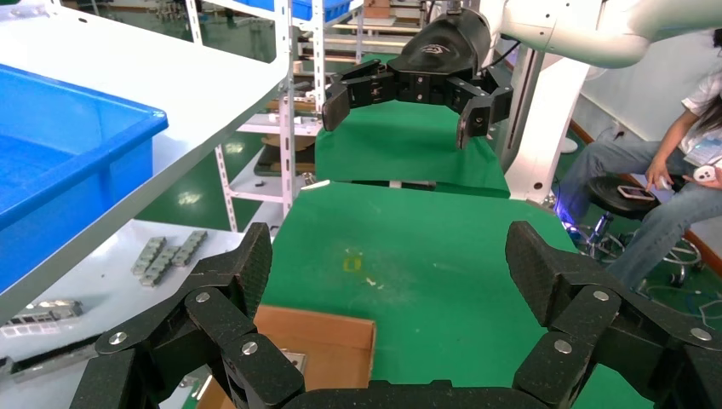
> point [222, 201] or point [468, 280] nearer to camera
point [468, 280]
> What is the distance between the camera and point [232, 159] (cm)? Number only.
269.8
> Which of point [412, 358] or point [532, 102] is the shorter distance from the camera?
point [412, 358]
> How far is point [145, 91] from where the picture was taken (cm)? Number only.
51.1
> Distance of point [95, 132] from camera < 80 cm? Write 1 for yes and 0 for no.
1
